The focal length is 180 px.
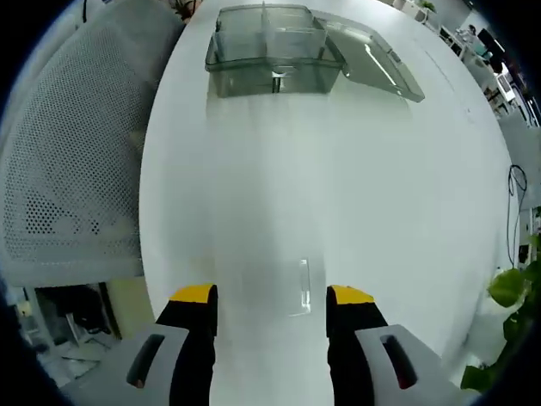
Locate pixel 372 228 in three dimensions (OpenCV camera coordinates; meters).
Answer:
(0.085, 0.021, 0.133)

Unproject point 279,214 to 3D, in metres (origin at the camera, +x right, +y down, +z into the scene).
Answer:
(0.007, 0.009, 0.134)

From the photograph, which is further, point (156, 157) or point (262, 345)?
point (156, 157)

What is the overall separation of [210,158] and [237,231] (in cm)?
6.3

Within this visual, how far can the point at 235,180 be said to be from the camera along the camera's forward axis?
13.7 cm

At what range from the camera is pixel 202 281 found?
0.12 meters

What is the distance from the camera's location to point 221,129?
145mm

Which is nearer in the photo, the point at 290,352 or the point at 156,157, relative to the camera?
the point at 290,352

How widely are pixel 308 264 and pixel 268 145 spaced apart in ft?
0.32

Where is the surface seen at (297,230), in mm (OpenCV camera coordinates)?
(20, 21, 132)

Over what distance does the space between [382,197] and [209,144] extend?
0.508 feet

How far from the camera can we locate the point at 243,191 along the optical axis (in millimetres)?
136

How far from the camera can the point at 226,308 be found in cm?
12.1

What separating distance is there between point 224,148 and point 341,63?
123 mm

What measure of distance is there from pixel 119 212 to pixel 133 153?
0.216 feet

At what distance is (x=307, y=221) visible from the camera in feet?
0.44

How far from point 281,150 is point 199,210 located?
7.9cm

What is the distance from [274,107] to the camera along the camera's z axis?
0.489 ft

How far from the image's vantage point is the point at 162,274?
0.406 feet

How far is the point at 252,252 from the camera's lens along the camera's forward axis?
129 millimetres

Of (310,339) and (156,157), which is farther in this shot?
(156,157)
